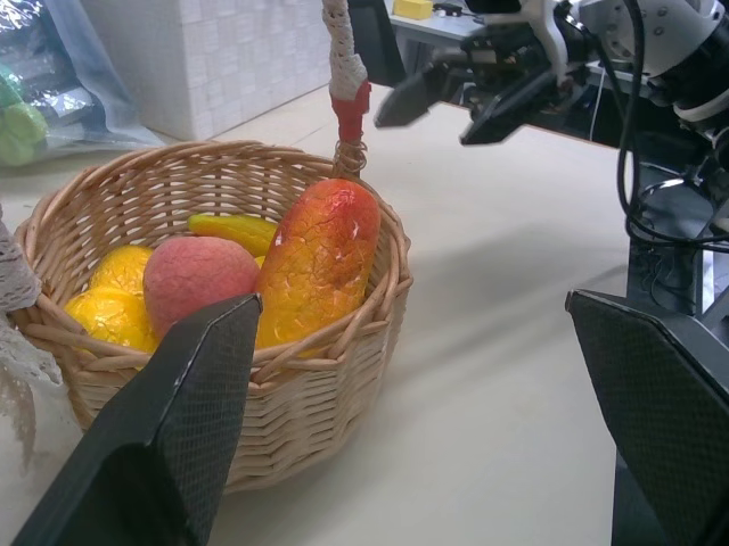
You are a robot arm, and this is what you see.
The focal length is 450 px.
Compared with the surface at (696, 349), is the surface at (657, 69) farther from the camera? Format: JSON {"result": true}
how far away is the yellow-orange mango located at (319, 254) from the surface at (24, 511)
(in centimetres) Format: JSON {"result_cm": 18.4}
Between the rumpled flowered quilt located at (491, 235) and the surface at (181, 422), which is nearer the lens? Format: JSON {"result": null}
